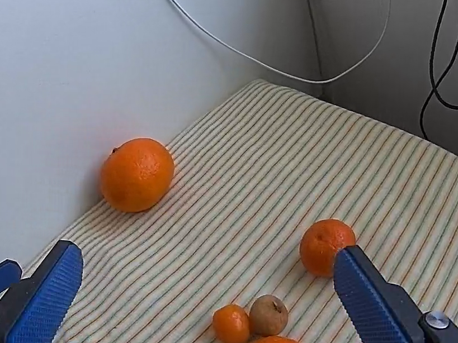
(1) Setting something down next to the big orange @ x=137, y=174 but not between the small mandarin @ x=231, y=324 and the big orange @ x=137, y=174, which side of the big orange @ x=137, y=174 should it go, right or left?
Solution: Left.
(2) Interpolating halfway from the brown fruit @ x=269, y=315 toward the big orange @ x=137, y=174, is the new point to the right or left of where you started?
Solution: Left.
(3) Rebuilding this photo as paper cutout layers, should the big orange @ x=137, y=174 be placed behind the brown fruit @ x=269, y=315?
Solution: Yes.
